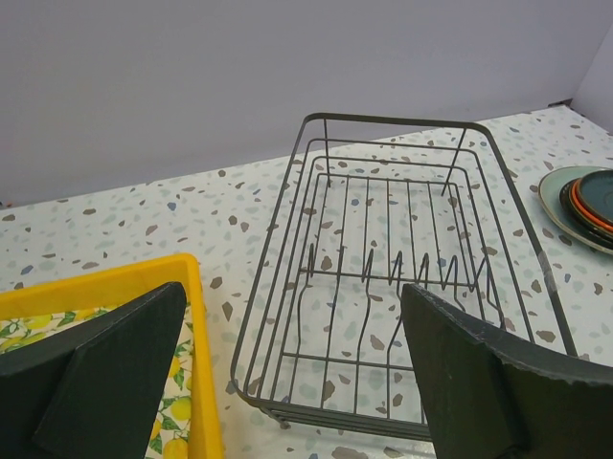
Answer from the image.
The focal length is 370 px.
I want to know how far the yellow tray seen at 115,285 is from the camera. Tell me briefly.
Answer: Maybe 40.3 centimeters.
When you look at this picture and think about how far things are from the camera, which would you say is nearer, point 389,229 or point 592,40? Tell me briefly.
Answer: point 389,229
How far into the scene is point 52,222, counting from the camera? Tell me briefly.
Answer: That's 54.3 centimeters.
How far does point 26,430 lie from the point of view of this shot? Tell me briefly.
Answer: Close to 6.6 centimeters.
